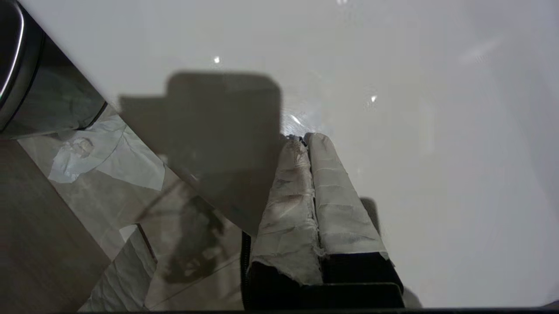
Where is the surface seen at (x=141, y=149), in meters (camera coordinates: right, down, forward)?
(-0.294, -0.023, 0.602)

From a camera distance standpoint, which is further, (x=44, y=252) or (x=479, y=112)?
(x=44, y=252)

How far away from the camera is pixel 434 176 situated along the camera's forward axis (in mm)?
210

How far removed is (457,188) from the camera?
0.212 metres

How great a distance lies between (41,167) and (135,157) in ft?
0.581

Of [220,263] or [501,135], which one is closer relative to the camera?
[501,135]

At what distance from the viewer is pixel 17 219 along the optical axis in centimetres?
46.2

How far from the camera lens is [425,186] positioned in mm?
207

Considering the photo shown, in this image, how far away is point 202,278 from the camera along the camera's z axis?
657 millimetres

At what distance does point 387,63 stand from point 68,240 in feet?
2.090

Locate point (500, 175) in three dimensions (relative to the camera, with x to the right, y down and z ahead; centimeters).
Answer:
(16.5, 1.1, 20.8)

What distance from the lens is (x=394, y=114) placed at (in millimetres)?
200

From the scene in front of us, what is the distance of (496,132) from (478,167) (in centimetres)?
2.8

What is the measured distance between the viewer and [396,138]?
0.664 ft

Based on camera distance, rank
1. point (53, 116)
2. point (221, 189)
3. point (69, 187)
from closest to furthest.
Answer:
point (221, 189) < point (53, 116) < point (69, 187)

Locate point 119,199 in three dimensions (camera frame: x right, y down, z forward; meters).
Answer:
(-0.349, 0.086, 0.615)

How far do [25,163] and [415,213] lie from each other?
0.670 meters

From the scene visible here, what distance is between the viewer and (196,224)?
0.644 meters

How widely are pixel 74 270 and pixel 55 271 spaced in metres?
0.045

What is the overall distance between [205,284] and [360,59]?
63.3 cm

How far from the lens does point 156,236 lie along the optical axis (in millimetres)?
638

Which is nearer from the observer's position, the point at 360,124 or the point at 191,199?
the point at 360,124

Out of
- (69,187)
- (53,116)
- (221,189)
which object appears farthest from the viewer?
(69,187)
